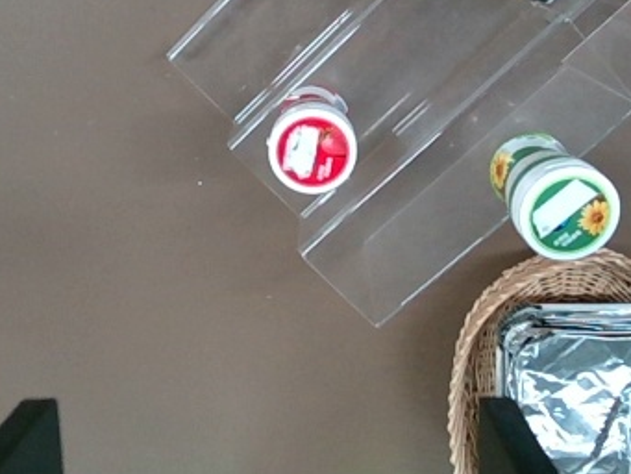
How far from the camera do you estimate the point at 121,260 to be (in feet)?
2.13

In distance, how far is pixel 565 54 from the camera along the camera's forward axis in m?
0.51

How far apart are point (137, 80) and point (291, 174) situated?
9.01 inches

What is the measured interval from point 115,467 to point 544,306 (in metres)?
0.43

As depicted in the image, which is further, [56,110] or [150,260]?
[150,260]

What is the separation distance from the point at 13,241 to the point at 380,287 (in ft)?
1.06

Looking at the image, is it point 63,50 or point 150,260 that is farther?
point 150,260

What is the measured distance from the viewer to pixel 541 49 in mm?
549

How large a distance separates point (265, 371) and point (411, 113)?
27.2cm

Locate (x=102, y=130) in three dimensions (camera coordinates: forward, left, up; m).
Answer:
(0.603, 0.176, 0.088)

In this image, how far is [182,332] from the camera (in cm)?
67.5

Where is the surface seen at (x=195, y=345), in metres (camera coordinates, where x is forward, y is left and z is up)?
(0.680, 0.109, -0.097)

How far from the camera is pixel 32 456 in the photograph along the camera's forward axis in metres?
0.13

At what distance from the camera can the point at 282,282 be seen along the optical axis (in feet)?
2.15

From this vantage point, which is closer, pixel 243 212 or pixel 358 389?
pixel 243 212

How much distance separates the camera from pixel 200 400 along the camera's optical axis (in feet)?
2.31

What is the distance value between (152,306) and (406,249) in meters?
0.25

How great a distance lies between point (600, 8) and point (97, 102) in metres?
0.40

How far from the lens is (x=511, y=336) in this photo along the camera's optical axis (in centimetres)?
60.8

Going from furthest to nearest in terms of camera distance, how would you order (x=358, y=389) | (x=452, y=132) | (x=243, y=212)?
(x=358, y=389), (x=243, y=212), (x=452, y=132)

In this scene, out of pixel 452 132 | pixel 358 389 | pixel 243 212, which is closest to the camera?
pixel 452 132

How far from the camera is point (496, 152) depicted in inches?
18.53

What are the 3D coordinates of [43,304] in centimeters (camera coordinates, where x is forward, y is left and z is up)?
(66.7, 24.1, -5.9)
